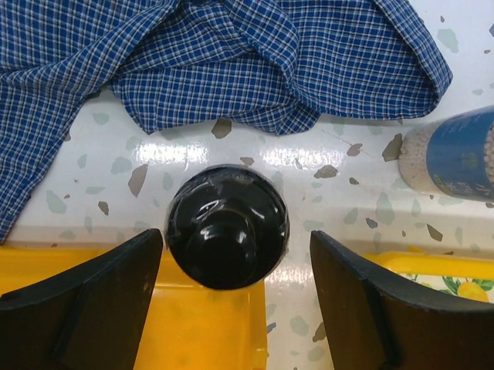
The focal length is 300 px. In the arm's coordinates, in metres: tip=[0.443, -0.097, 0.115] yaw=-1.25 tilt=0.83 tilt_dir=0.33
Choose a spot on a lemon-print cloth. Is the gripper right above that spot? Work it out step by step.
Lemon-print cloth: at (477, 289)
Spot straight below the gripper: (235, 237)
Gap right in the picture ≈ 0.189 m
Gap up in the picture ≈ -0.058 m
Picture right, in the arm's axes = (cos(yaw), sin(yaw)) = (cos(-1.25), sin(-1.25)) = (0.315, -0.949)
Picture up, in the arm's axes = (-sin(yaw), cos(yaw)) = (0.949, 0.315)
Move = gap right * picture right + gap up * picture up = 0.189 * (0.315, -0.949) + (-0.058) * (0.949, 0.315) = (0.004, -0.198) m
Goal = tip + move = (0.443, -0.097) + (0.004, -0.198) = (0.447, -0.295) m
Distance to move = sqrt(0.004^2 + (-0.198)^2) = 0.198 m
Lined up (within 0.02 m)? 0.198 >= 0.02, so no
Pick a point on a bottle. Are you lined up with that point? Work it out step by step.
Bottle: at (227, 234)
Spot straight below the gripper: (235, 237)
Gap right in the picture ≈ 0.000 m
Gap up in the picture ≈ 0.009 m
Picture right, in the arm's axes = (cos(yaw), sin(yaw)) = (cos(-1.25), sin(-1.25)) = (0.315, -0.949)
Picture up, in the arm's axes = (-sin(yaw), cos(yaw)) = (0.949, 0.315)
Move = gap right * picture right + gap up * picture up = 0.000 * (0.315, -0.949) + 0.009 * (0.949, 0.315) = (0.009, 0.003) m
Goal = tip + move = (0.443, -0.097) + (0.009, 0.003) = (0.452, -0.094) m
Distance to move = sqrt(0.009^2 + 0.003^2) = 0.009 m
Lined up (within 0.02 m)? 0.009 < 0.02, so yes
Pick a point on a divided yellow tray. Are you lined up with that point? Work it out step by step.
Divided yellow tray: at (199, 327)
Spot straight below the gripper: (235, 237)
Gap right in the picture ≈ -0.034 m
Gap up in the picture ≈ -0.093 m
Picture right, in the arm's axes = (cos(yaw), sin(yaw)) = (cos(-1.25), sin(-1.25)) = (0.315, -0.949)
Picture up, in the arm's axes = (-sin(yaw), cos(yaw)) = (0.949, 0.315)
Move = gap right * picture right + gap up * picture up = -0.034 * (0.315, -0.949) + (-0.093) * (0.949, 0.315) = (-0.099, 0.003) m
Goal = tip + move = (0.443, -0.097) + (-0.099, 0.003) = (0.344, -0.094) m
Distance to move = sqrt((-0.099)^2 + 0.003^2) = 0.099 m
Lined up (within 0.02 m)? 0.099 >= 0.02, so no
